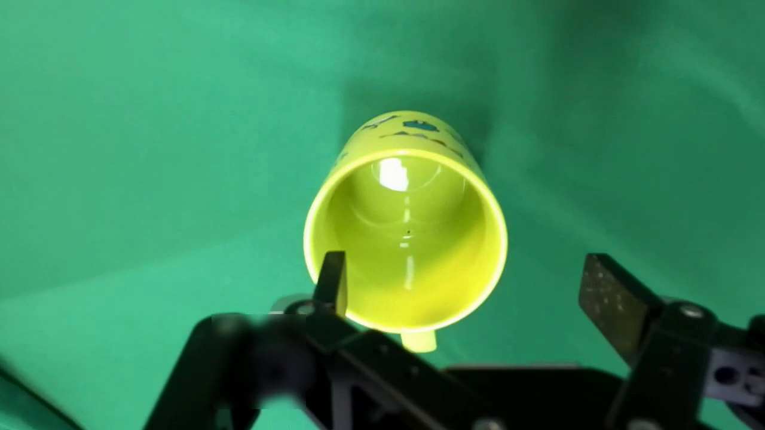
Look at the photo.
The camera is 25.7 centimetres above the work surface.
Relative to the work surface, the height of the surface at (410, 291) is 7.3 centimetres.
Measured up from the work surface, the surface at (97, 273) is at 0.0 centimetres.
